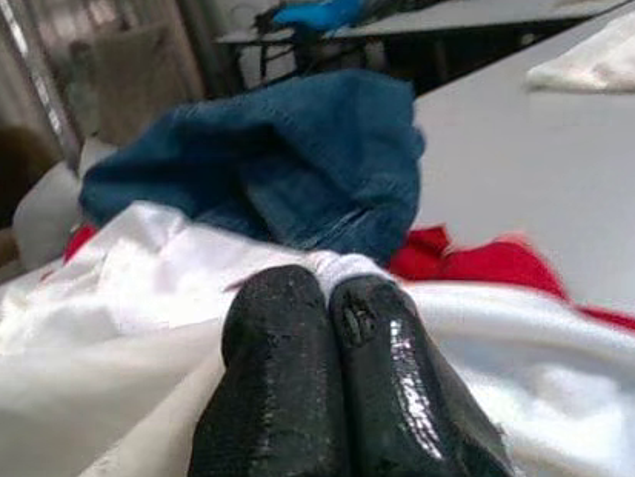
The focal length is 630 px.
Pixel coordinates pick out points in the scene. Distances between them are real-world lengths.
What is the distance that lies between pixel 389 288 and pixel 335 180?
0.909 ft

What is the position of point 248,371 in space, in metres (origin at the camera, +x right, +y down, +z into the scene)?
(-0.008, 0.015, 0.069)

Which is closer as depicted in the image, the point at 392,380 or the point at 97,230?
the point at 392,380

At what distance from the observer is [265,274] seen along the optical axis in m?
0.090

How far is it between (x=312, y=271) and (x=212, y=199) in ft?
1.011

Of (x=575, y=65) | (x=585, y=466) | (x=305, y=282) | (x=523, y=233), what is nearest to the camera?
(x=305, y=282)

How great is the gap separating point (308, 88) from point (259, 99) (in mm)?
30

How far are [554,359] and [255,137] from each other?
0.213 m

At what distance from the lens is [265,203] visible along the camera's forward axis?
0.370m

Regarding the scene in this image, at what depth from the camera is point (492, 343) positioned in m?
0.221

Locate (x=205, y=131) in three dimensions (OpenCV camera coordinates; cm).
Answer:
(-6.9, -6.5, 37.9)

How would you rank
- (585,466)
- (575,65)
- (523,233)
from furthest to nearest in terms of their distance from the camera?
(575,65) → (523,233) → (585,466)

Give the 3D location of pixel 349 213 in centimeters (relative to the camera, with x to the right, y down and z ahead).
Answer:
(1.7, -1.4, 35.1)

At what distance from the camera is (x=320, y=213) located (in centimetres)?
35.8

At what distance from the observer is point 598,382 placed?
0.209 metres

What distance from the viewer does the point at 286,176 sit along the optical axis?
0.366 metres

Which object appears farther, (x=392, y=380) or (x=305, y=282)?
(x=305, y=282)

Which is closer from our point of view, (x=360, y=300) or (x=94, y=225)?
(x=360, y=300)

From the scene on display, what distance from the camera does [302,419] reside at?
6.2cm

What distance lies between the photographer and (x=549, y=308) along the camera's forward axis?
22.9 cm

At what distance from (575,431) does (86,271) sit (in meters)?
0.256

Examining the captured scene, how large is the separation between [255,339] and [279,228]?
0.288 metres

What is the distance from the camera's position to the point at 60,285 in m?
0.332
